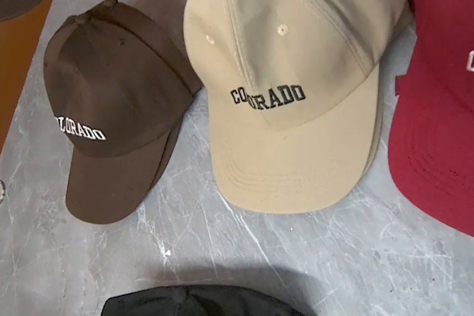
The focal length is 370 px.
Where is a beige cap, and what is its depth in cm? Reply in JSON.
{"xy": [295, 2], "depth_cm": 29.0}
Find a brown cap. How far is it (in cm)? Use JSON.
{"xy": [123, 85], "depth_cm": 38.7}
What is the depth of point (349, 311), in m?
0.332
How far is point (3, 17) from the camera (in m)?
0.285
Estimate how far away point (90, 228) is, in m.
0.500
